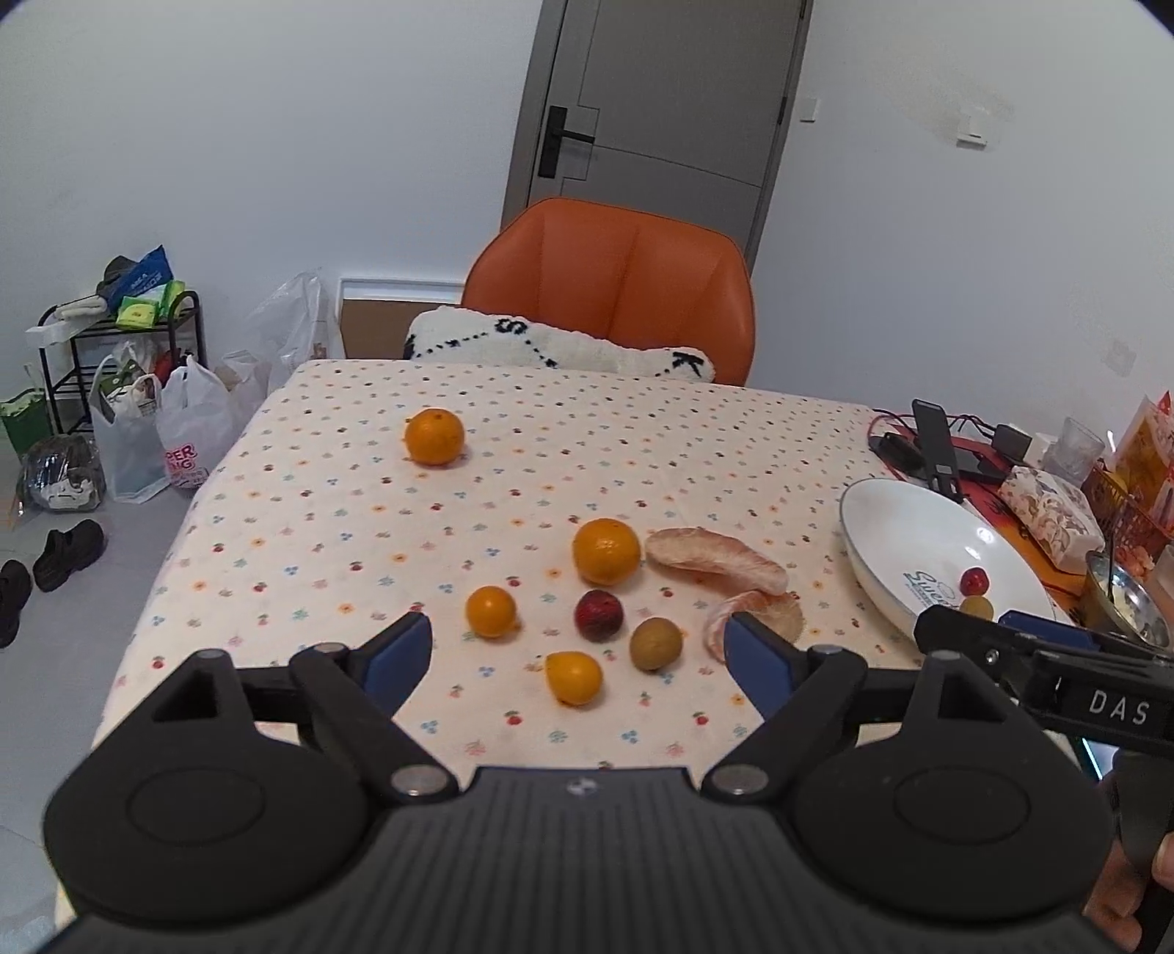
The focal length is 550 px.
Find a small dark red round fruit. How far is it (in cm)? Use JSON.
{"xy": [596, 614], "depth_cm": 26.8}
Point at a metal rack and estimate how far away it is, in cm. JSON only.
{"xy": [185, 319], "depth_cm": 130.8}
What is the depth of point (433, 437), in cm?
36.4
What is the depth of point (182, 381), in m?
1.102
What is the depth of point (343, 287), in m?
1.517
